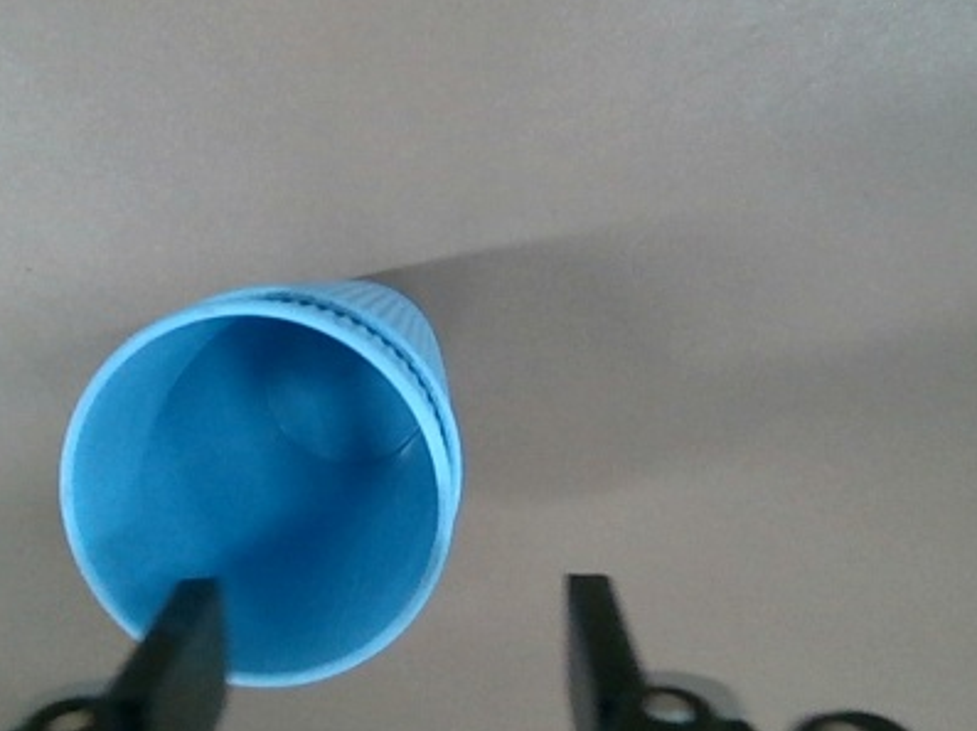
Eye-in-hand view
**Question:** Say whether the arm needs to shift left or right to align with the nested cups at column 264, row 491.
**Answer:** left

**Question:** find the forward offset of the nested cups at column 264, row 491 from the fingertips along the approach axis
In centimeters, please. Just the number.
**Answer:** 10.2

